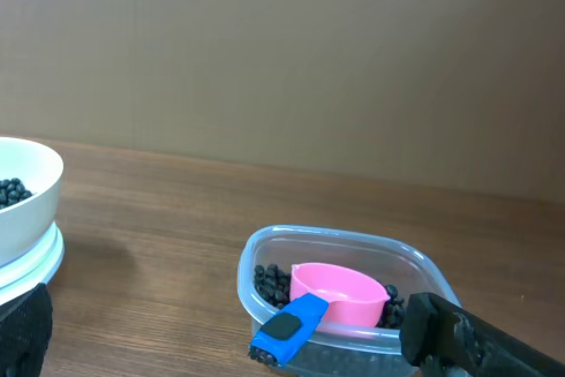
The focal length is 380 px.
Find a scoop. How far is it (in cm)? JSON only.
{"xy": [348, 281], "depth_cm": 31.7}
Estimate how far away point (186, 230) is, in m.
0.447
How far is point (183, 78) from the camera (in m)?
0.595
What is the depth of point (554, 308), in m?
0.385
